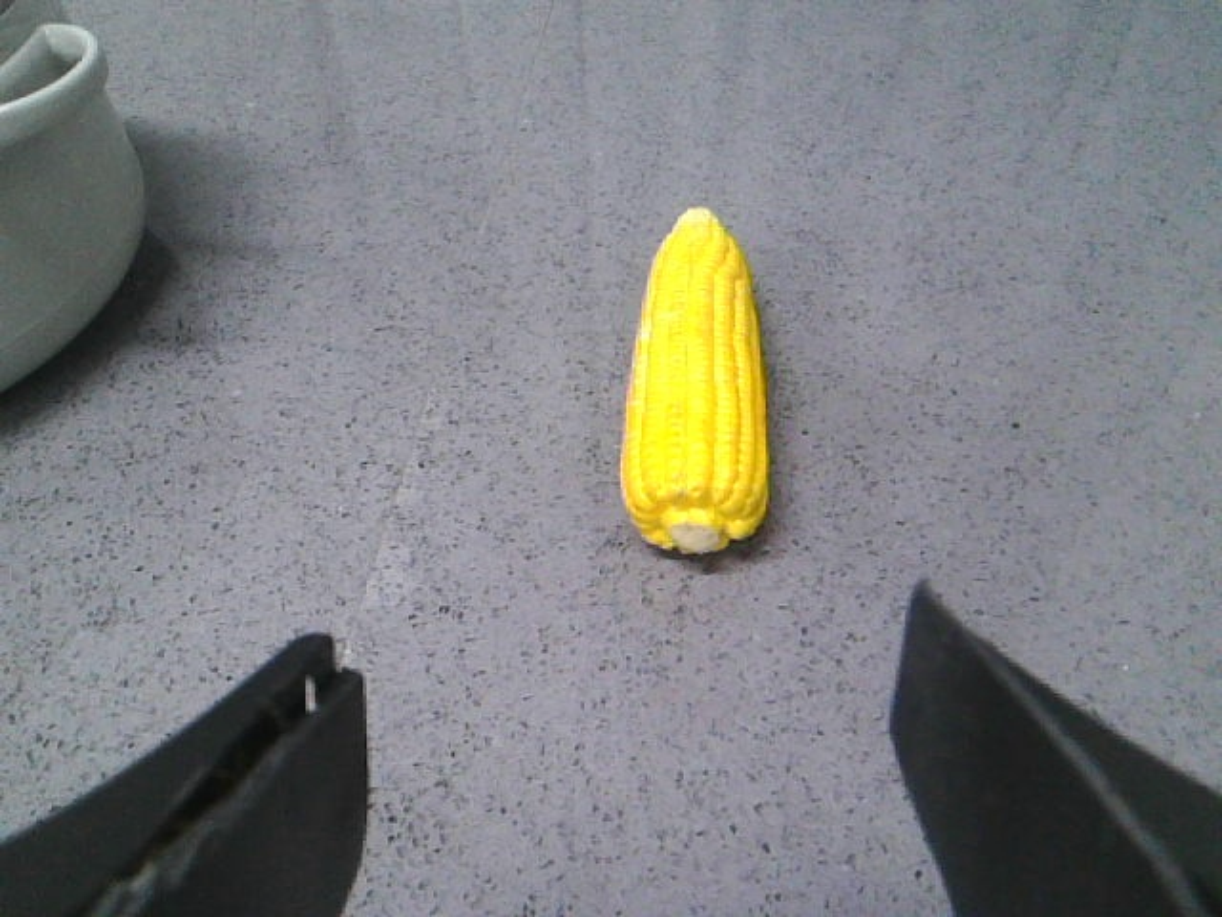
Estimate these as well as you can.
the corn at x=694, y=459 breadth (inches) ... 1.9
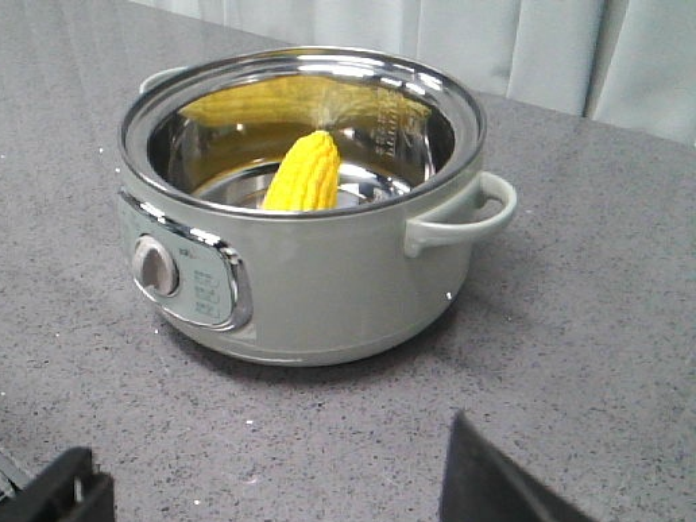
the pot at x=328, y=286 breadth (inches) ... 9.2
